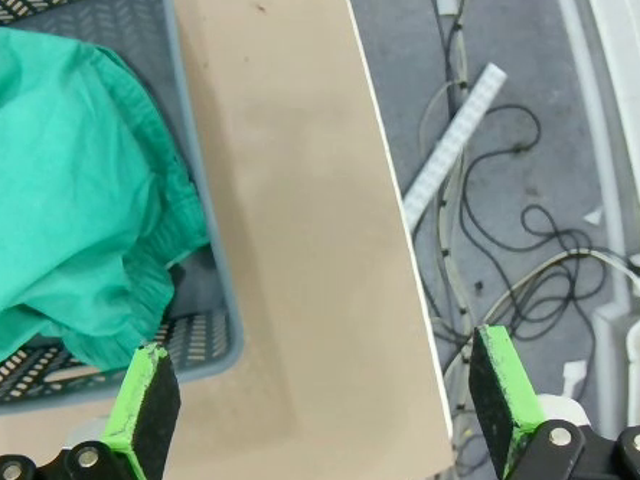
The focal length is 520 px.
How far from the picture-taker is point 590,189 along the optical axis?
4.780ft

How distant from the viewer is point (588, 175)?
1.454 m

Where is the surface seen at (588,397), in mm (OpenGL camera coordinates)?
(877, -520, -1521)

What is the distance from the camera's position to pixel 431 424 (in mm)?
467

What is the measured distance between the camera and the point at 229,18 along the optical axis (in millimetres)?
405

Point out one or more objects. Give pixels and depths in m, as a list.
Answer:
- green bottoms (12, 209): 0.251 m

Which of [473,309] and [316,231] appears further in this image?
[473,309]

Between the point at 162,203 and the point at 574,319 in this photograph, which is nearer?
the point at 162,203

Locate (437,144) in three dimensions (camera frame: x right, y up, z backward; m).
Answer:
(0.317, 0.257, -1.386)

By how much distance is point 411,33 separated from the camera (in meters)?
1.342

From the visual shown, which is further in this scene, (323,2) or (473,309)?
(473,309)

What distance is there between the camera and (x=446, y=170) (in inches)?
54.06

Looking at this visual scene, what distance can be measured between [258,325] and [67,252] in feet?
0.676

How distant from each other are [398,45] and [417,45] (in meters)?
0.053

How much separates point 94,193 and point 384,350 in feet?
0.916

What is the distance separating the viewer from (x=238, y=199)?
423 millimetres

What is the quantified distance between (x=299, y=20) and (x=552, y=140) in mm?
1242

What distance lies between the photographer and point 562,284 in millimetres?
1464
